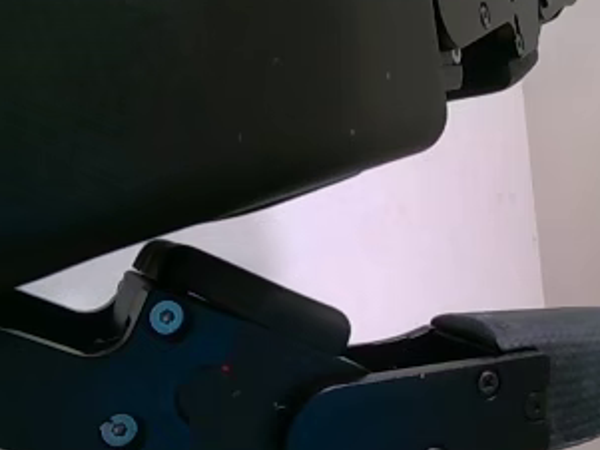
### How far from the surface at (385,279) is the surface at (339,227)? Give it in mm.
About 35 mm

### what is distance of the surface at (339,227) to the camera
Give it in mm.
About 260 mm

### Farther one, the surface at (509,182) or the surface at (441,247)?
The surface at (509,182)

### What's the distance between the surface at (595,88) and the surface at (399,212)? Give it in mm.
About 188 mm

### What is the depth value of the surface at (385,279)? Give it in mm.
About 283 mm

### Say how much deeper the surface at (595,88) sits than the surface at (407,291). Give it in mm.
About 123 mm

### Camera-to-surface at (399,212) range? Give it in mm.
About 297 mm

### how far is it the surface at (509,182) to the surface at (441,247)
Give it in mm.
About 98 mm

